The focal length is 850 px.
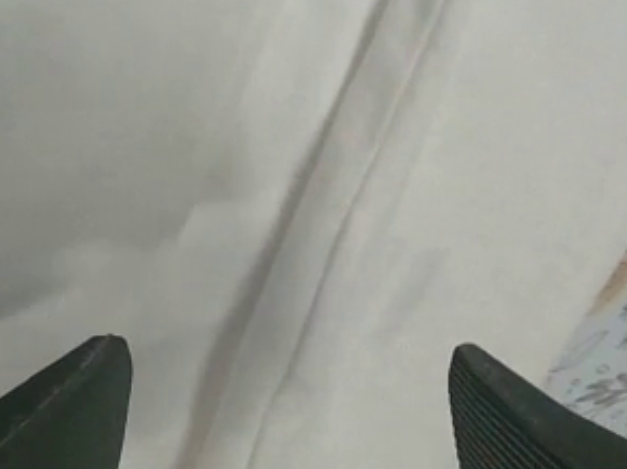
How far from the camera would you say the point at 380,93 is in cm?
17.8

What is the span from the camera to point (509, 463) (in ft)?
0.346

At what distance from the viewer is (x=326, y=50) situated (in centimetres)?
16.5

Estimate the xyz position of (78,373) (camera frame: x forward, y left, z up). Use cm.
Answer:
(12.0, 3.4, -2.0)

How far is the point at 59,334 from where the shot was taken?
171mm

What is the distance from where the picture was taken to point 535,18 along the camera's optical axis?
18.8 cm

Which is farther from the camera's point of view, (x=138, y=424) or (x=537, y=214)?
(x=537, y=214)

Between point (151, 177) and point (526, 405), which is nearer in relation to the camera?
point (526, 405)

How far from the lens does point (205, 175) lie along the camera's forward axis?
168 millimetres

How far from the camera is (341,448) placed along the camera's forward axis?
0.777 feet

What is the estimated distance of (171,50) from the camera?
0.148 m

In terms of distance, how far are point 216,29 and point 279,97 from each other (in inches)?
0.87

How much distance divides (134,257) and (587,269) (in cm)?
13.6

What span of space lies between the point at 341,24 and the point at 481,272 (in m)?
0.089

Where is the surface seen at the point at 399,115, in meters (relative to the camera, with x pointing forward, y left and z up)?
(0.185, -0.019, 0.026)

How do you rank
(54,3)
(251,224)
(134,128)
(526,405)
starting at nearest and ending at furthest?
(526,405) < (54,3) < (134,128) < (251,224)

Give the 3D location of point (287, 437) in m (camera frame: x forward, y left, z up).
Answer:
(0.222, 0.007, -0.054)

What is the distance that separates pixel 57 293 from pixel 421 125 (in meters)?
0.086

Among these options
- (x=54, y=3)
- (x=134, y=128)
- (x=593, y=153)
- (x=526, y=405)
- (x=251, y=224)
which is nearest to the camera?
(x=526, y=405)

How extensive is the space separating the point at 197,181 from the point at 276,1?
0.039 m

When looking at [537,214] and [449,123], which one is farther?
[537,214]

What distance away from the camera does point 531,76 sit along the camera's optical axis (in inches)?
7.76

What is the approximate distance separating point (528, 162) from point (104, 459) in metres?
0.130
